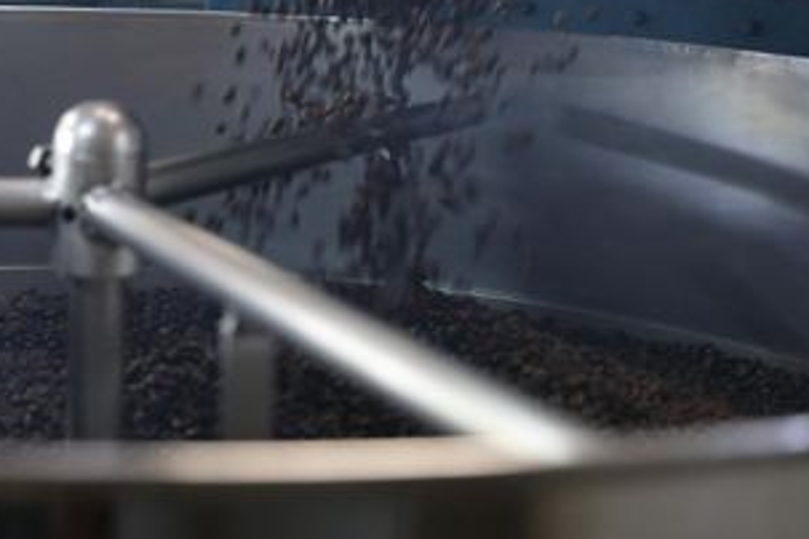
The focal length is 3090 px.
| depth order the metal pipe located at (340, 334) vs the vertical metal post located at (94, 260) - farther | vertical metal post |
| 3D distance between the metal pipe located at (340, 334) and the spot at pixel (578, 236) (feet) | 3 |
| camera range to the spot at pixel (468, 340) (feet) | 8 |
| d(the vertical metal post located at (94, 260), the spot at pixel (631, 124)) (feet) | 2 |
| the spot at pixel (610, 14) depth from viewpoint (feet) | 9 |
